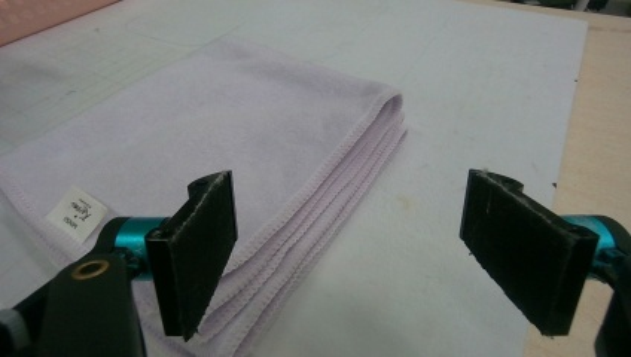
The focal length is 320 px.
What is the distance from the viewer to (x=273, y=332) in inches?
5.75

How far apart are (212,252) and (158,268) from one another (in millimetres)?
19

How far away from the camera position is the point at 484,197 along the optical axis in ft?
0.290

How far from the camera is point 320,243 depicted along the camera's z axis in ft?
0.573

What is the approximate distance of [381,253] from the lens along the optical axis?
0.168m

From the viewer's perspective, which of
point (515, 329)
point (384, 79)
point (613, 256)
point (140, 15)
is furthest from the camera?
point (140, 15)

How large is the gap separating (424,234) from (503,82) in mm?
169

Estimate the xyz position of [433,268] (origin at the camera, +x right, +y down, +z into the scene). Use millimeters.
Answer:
(60, 45, 161)

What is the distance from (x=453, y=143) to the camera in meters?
0.219

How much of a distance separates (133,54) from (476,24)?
359mm

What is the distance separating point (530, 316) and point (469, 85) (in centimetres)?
23.0

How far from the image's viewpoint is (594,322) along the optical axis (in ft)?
0.498

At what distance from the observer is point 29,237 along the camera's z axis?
0.190 m

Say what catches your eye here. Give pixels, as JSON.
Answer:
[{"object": "label", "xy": [73, 214]}, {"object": "towel", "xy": [223, 140]}]

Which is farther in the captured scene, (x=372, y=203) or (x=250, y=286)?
(x=372, y=203)

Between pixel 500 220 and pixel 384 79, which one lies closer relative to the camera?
pixel 500 220

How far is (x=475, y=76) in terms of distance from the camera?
270 millimetres

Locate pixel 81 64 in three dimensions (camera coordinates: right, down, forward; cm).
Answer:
(-24.1, -11.9, 33.1)
